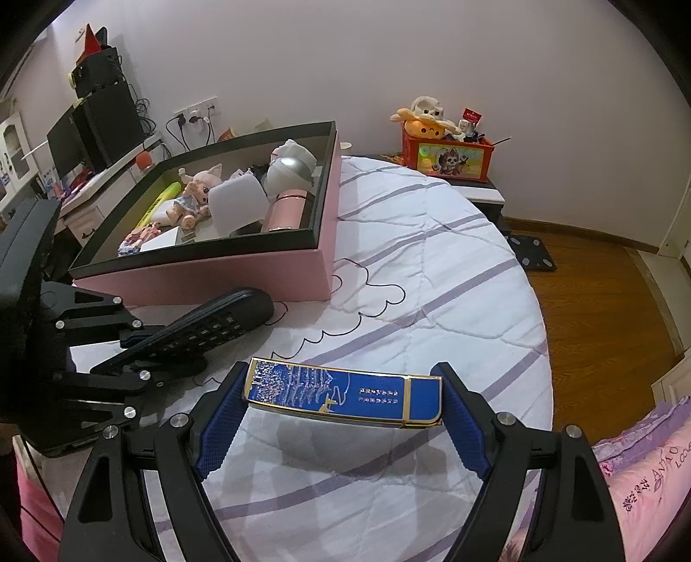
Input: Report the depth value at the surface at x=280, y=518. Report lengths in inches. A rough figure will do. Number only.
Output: 4
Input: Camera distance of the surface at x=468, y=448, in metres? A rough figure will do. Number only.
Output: 0.07
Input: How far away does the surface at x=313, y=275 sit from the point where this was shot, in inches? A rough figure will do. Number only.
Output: 7
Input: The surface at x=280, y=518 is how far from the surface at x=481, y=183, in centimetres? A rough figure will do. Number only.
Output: 109
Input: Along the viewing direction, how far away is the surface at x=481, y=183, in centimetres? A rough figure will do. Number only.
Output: 85
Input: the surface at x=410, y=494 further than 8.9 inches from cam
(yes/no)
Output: No.
